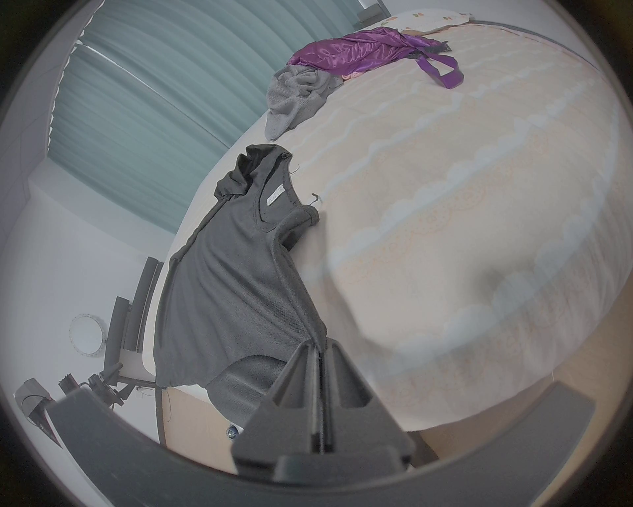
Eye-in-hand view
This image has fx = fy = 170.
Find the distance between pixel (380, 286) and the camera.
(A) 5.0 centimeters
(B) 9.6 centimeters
(B)
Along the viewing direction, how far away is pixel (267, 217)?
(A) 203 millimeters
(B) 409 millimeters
(A)
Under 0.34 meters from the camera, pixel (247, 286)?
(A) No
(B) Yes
(B)
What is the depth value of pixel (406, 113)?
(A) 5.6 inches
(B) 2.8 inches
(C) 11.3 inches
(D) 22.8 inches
(A)
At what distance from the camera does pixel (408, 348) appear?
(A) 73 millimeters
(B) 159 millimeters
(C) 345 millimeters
(A)
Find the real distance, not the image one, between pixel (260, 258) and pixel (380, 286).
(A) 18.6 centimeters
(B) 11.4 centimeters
(B)
